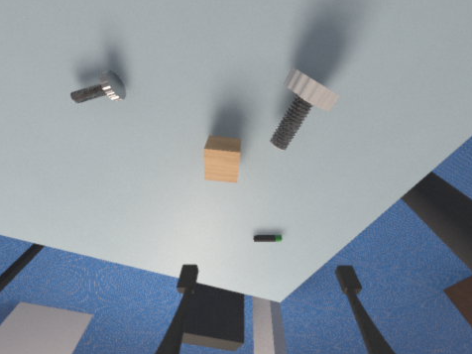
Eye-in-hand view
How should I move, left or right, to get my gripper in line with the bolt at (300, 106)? right
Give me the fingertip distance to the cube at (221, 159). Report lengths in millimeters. 127
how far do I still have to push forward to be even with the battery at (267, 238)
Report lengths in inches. 5.8
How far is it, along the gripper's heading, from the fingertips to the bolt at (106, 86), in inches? 5.3
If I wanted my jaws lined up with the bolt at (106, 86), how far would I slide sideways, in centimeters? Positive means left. 13.4
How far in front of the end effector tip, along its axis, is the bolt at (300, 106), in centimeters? 12.6
